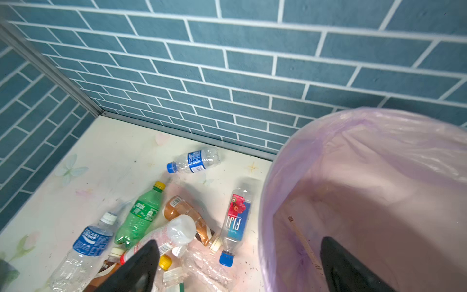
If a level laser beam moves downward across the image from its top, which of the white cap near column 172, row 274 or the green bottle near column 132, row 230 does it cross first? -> the green bottle
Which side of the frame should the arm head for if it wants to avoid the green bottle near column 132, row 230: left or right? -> right
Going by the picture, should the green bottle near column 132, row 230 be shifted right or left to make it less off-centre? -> right
